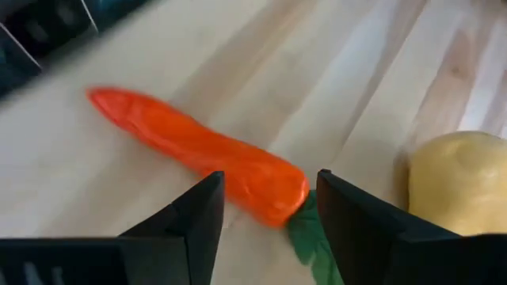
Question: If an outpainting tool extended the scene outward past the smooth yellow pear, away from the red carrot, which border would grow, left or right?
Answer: right

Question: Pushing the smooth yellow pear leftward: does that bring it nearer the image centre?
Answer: yes

